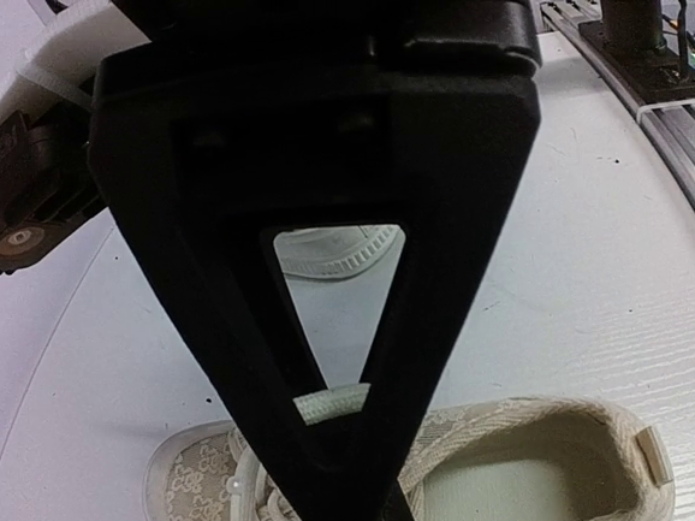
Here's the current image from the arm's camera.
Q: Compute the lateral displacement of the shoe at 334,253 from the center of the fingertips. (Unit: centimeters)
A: Left by 2.5 cm.
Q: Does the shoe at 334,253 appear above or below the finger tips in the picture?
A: Above.
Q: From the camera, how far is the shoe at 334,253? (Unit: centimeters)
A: 26.9 cm.
